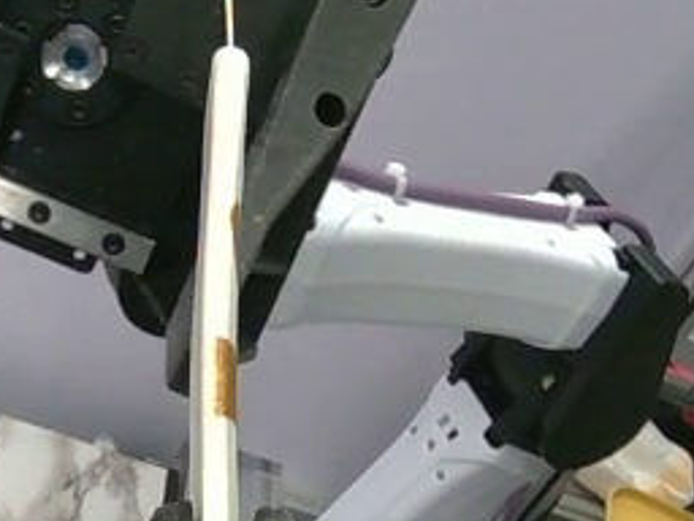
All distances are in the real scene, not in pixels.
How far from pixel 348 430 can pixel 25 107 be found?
0.721 metres

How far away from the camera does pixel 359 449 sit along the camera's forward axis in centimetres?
96.6

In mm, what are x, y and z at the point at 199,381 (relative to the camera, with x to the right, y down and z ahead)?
(-19, 16, 138)

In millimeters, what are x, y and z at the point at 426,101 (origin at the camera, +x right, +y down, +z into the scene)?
(57, -114, 805)

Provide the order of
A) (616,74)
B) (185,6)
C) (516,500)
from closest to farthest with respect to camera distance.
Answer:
1. (185,6)
2. (616,74)
3. (516,500)

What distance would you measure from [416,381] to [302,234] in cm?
69.0

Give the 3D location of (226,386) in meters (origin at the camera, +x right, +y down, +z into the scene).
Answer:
(-0.016, 0.016, 0.136)

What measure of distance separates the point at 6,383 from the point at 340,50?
2.429 ft

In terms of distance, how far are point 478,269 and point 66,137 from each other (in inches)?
9.43

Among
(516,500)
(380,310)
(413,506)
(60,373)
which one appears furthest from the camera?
(516,500)

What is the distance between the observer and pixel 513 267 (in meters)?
0.473

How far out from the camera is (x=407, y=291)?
1.500 ft

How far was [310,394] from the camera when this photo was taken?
3.059ft

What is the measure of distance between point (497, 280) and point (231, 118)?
0.323 metres

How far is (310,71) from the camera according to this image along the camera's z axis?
0.815ft

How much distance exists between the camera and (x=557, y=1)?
77.2 cm

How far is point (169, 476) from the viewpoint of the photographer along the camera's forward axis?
2.991 ft

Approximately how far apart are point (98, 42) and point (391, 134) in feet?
1.831

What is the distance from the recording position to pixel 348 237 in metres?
0.423

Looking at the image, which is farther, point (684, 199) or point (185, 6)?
point (684, 199)

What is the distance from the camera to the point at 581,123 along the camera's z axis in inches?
32.18

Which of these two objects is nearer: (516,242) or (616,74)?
(516,242)

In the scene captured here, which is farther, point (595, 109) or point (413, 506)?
point (595, 109)
